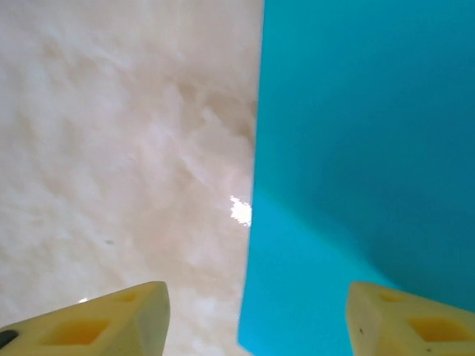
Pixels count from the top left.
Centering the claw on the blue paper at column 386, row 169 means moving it 1.7 inches to the right and 1.1 inches up.
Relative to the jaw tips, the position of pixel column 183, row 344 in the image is lower.
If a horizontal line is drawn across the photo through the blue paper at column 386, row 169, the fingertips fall below it.
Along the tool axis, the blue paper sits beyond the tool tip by 1.2 inches.
